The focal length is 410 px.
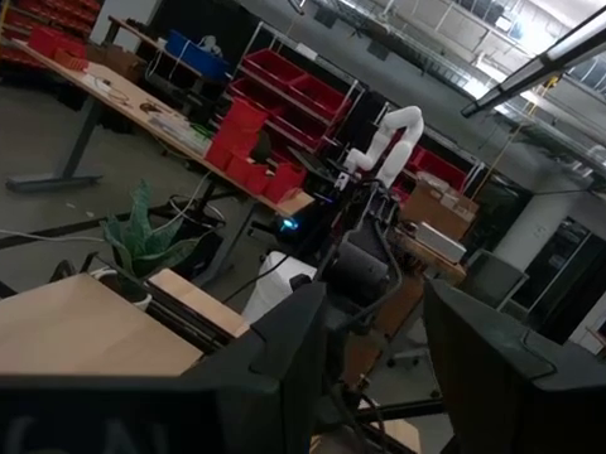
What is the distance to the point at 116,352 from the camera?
486 mm

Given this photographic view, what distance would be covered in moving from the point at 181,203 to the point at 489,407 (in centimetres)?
340.3

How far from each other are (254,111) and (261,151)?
302 mm

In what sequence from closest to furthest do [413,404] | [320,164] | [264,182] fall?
[413,404] < [264,182] < [320,164]

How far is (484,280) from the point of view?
2926 millimetres

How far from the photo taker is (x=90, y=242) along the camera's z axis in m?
2.493

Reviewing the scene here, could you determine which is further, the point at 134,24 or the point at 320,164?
the point at 134,24

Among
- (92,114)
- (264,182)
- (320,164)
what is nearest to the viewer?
(264,182)

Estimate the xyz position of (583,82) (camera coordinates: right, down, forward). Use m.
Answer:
(2.430, -1.257, 3.294)

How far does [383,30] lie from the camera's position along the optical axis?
440.0cm

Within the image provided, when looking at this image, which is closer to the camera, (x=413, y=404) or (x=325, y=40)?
(x=413, y=404)

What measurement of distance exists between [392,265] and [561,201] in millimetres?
5091

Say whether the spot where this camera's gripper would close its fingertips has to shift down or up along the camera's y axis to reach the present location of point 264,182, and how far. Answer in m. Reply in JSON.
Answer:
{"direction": "up", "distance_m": 0.266}

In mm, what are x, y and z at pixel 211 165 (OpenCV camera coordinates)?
(-490, -332, 2282)

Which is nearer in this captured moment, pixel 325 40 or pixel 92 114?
pixel 92 114

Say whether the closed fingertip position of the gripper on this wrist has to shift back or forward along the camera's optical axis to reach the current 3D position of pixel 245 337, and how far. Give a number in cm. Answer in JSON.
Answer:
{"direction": "back", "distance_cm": 3.4}

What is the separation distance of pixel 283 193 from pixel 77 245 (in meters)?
1.186

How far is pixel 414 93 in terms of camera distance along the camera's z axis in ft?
15.216

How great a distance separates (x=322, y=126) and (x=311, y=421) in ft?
13.265

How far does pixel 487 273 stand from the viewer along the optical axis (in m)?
2.901

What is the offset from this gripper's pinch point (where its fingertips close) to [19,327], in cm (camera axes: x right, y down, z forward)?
(-31.4, 8.4, 34.4)

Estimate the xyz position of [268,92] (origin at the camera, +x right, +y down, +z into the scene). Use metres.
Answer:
(-0.333, -1.325, 4.088)

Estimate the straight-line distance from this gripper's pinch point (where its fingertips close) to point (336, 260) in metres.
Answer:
0.312

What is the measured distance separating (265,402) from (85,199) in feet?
10.453

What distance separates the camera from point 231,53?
15.063 feet

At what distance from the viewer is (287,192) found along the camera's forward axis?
2377 mm

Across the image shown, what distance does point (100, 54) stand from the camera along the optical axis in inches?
151.99
